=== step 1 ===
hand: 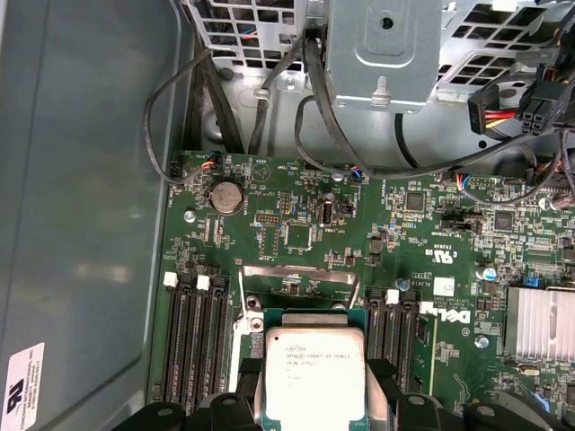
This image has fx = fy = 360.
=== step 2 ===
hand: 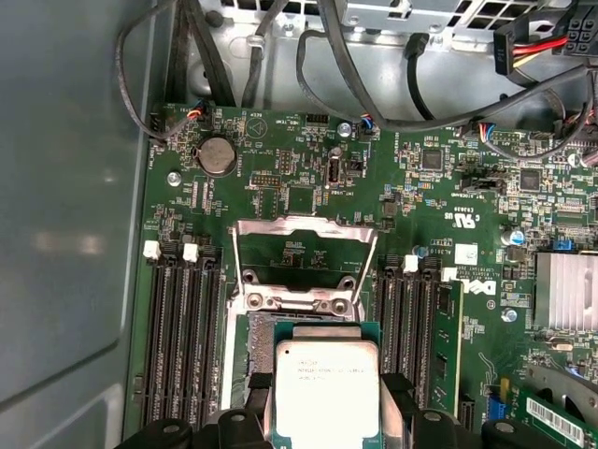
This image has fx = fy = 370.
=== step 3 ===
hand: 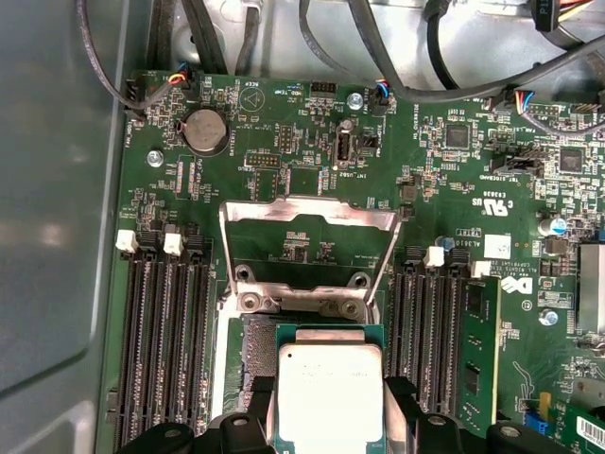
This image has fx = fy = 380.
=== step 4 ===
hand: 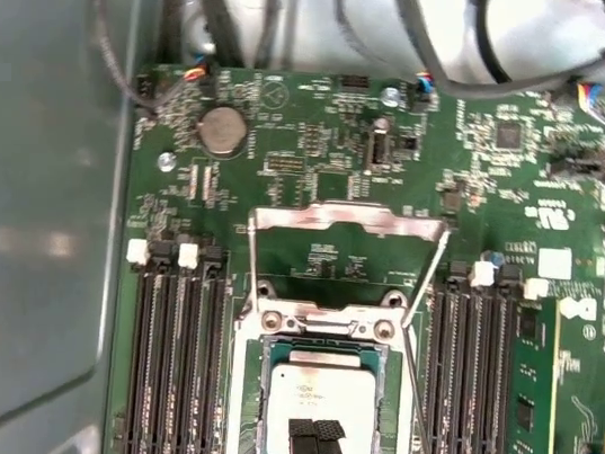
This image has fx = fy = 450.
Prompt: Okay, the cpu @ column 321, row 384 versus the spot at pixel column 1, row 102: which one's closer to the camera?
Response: The spot at pixel column 1, row 102

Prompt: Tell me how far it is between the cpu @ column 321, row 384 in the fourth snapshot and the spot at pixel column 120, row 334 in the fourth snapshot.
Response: Approximately 87 mm

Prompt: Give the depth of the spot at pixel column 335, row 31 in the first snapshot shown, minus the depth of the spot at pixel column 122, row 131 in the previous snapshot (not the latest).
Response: -24 mm

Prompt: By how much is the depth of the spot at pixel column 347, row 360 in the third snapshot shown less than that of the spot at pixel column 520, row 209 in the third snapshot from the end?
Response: 75 mm

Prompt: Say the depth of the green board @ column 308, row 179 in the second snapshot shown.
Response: Approximately 211 mm

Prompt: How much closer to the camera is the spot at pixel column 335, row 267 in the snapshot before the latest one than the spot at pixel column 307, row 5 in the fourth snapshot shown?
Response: 38 mm

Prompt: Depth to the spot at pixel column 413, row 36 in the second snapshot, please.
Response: Approximately 223 mm

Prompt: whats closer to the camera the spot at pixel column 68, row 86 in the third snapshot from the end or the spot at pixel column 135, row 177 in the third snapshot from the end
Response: The spot at pixel column 68, row 86 in the third snapshot from the end

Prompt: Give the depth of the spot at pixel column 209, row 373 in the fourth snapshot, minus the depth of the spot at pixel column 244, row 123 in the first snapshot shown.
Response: -72 mm

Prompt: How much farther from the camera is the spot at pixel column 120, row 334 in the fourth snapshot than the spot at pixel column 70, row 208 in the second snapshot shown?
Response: 37 mm

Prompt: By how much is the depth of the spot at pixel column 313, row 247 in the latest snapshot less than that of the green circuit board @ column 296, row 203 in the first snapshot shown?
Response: 43 mm

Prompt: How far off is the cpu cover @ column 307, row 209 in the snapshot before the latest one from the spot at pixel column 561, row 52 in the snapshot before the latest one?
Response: Approximately 166 mm

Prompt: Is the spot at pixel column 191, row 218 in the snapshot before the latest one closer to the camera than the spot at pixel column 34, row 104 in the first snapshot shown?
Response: Nope

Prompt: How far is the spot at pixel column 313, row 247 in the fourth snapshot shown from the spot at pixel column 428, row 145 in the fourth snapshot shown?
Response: Approximately 66 mm

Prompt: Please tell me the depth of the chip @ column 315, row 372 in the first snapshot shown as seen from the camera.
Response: Approximately 138 mm

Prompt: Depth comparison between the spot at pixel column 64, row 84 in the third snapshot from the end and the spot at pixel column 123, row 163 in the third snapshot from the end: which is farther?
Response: The spot at pixel column 123, row 163 in the third snapshot from the end

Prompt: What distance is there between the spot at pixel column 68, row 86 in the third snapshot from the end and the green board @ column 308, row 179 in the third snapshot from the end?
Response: Approximately 120 mm

